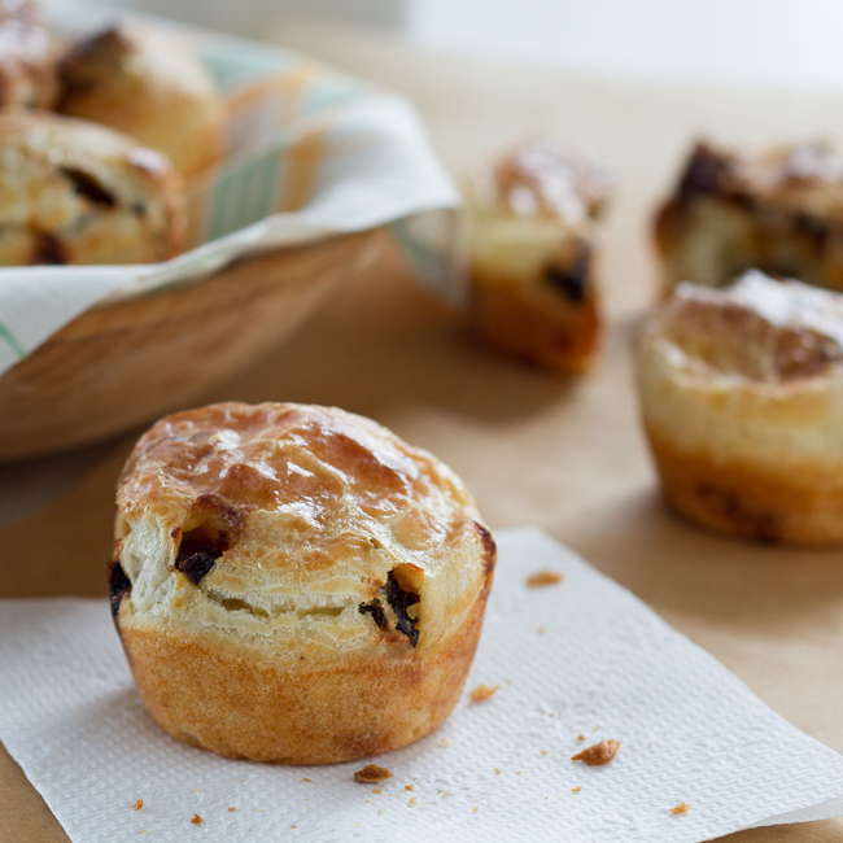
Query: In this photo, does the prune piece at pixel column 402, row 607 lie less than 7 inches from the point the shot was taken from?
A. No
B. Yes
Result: A
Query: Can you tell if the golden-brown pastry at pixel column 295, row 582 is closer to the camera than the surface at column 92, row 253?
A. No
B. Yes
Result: B
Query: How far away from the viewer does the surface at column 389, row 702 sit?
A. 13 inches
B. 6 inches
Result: A
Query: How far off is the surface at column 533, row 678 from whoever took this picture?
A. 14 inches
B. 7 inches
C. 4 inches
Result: A
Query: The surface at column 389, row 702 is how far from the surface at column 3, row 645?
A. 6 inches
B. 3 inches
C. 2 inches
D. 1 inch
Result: B
